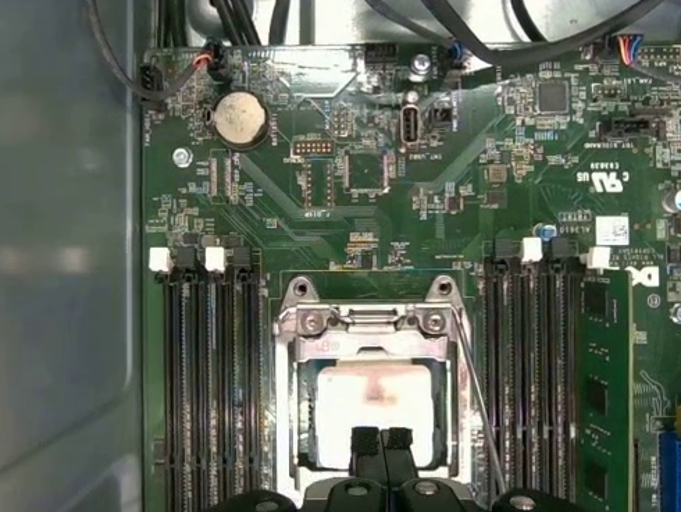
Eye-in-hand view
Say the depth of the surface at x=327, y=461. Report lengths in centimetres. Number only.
20.8
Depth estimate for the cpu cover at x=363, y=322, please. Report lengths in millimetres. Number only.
210
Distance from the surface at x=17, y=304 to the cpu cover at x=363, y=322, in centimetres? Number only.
11.4
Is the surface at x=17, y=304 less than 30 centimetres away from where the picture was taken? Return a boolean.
true
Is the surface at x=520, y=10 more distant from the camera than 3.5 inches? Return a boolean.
true
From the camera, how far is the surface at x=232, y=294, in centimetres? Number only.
21.4
